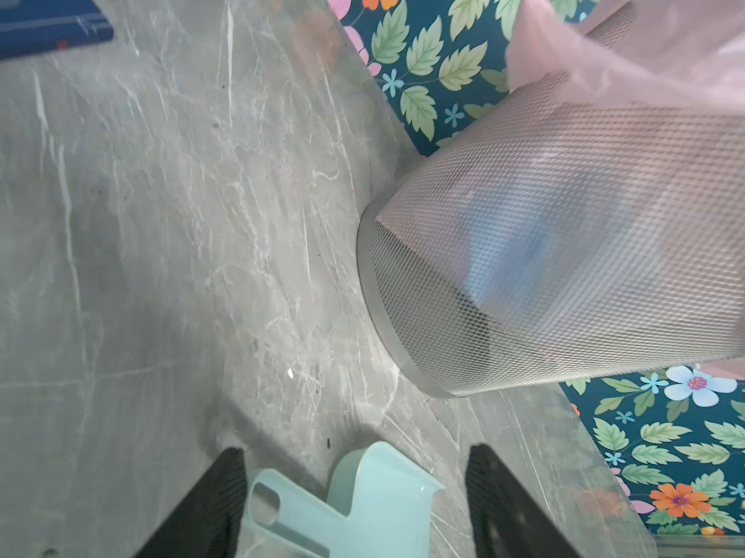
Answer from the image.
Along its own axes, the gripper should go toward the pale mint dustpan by 0.003 m to the right and 0.160 m down.
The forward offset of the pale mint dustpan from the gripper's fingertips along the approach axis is 0.072 m.
